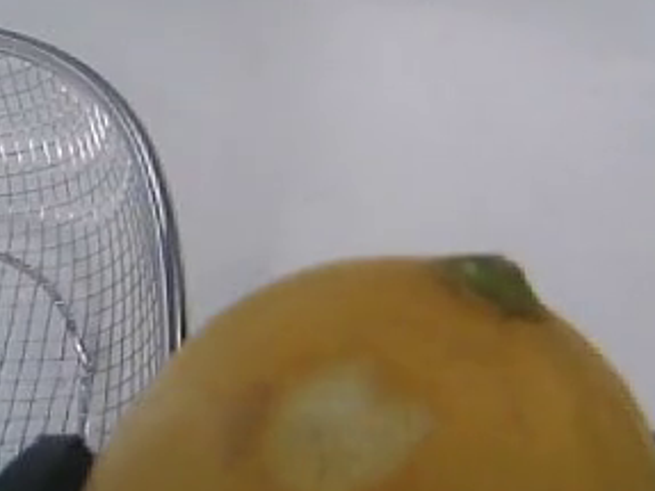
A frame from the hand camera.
<question>Compute the norm of the vector from the point at (x=480, y=46) to the point at (x=110, y=58).
A: 0.268 m
B: 0.067 m
C: 0.134 m</question>
<answer>C</answer>
<question>Estimate how far from the lens the point at (x=259, y=446) is.
A: 0.159 m
B: 0.090 m</question>
<answer>B</answer>
<question>distance from the point at (x=259, y=446) to the point at (x=653, y=348)?
A: 0.438 m
B: 0.242 m
C: 0.134 m</question>
<answer>B</answer>
<question>Along the viewing direction, how far away is the point at (x=409, y=55)?
A: 0.223 m
B: 0.389 m</question>
<answer>B</answer>
<question>what is distance of the point at (x=573, y=478) to the camera
A: 0.028 m
B: 0.041 m
C: 0.061 m
D: 0.091 m</question>
<answer>D</answer>
